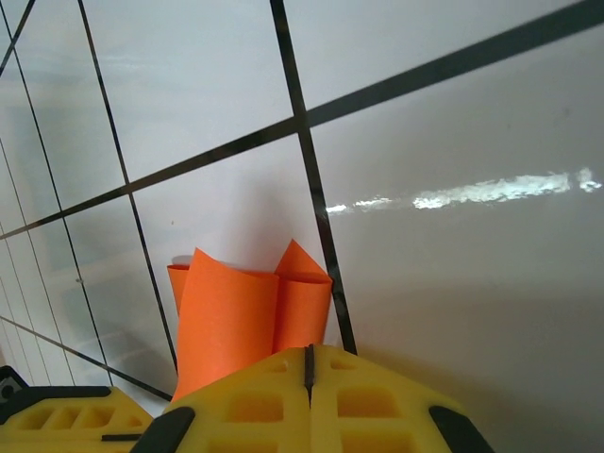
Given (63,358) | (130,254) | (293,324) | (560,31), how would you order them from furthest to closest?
(63,358), (130,254), (293,324), (560,31)

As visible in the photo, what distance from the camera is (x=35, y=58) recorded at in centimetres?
19.3

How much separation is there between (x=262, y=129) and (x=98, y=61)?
97 mm

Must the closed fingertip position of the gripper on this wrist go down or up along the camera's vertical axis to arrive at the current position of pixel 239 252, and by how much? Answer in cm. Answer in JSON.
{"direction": "up", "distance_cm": 2.8}

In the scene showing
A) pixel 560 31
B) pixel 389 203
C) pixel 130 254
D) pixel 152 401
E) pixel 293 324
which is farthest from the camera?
pixel 152 401

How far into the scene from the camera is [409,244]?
76 mm

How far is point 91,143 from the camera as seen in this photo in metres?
0.170

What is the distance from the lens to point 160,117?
127 millimetres

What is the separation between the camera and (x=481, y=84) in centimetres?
6.1

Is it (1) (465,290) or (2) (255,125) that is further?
(2) (255,125)

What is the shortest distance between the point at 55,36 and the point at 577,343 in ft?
0.724

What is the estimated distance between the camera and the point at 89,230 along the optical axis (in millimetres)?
199

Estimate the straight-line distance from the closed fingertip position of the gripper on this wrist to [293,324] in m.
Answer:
0.012

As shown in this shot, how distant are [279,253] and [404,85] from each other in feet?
0.175

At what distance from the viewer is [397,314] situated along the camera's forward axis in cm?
8.2

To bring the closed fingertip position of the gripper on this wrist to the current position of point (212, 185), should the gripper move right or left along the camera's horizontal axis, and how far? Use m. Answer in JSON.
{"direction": "left", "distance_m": 0.030}

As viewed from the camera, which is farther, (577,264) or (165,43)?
(165,43)

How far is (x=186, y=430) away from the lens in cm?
5.7

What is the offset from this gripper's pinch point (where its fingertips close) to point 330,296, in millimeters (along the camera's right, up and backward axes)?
(5, 18, -1)

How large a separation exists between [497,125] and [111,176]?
0.156m

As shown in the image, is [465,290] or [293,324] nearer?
[465,290]

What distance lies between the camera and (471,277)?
6.9 cm

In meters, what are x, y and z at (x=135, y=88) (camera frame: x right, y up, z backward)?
(-0.060, 0.051, -0.133)

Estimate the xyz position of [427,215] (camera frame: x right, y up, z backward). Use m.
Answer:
(0.025, 0.003, -0.072)

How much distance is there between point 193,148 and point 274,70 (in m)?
0.042

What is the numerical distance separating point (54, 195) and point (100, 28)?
0.414 ft

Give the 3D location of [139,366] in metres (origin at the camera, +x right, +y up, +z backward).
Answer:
(-0.086, -0.072, -0.196)
